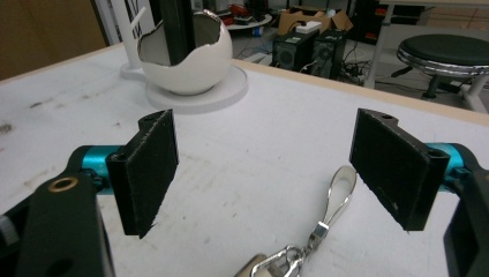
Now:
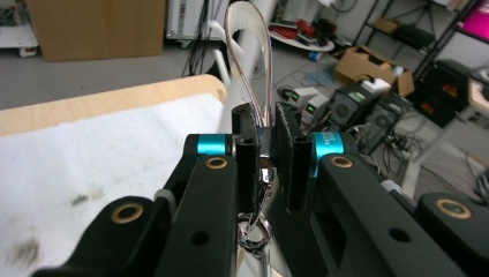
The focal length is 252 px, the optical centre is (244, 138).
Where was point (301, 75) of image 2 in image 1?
[250, 51]
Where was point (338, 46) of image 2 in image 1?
[275, 16]
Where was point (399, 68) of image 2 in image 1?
[331, 11]
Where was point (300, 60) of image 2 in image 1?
[245, 40]
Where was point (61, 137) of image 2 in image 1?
[13, 86]
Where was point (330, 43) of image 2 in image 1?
[267, 16]
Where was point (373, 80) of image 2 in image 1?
[304, 23]
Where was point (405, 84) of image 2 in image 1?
[341, 22]
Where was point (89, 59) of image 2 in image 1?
hidden
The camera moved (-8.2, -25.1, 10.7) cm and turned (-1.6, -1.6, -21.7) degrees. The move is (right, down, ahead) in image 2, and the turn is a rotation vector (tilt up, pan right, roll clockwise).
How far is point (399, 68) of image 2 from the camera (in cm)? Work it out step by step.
In image 1: (331, 11)
Lens distortion: small
Corrected for the turn = (331, 11) rotated by (1.6, 1.6, 21.7) degrees = (383, 44)
Parallax in y = 44 - 68 = -24 px
Pixels from centre = 44 - 138 = -94 px
Depth = (focal length * move down - pixels from centre * move ahead) / parallax = (252 * (-25.1) - (-94) * 10.7) / (-24) = (-6325.2 - (-1005.8)) / (-24) = -5319.4 / (-24) = 221.6 cm
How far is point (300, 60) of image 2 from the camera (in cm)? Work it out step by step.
In image 1: (245, 40)
Lens distortion: small
Corrected for the turn = (245, 40) rotated by (1.6, 1.6, 21.7) degrees = (290, 40)
Parallax in y = 40 - 60 = -20 px
Pixels from centre = 40 - 138 = -98 px
Depth = (focal length * move down - pixels from centre * move ahead) / parallax = (252 * (-25.1) - (-98) * 10.7) / (-20) = (-6325.2 - (-1048.6)) / (-20) = -5276.6 / (-20) = 263.8 cm
